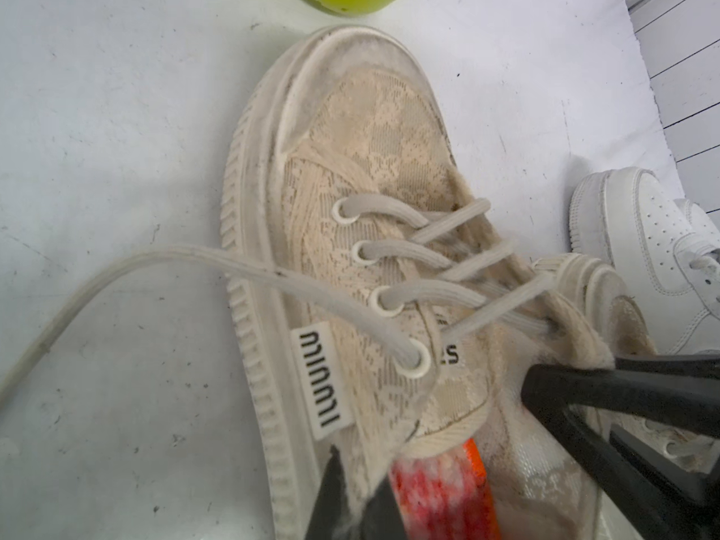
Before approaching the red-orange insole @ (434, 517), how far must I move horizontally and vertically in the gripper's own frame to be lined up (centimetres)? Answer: 2.6 centimetres right and 2.6 centimetres down
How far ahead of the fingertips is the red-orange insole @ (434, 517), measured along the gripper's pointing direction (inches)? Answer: 0.2 inches
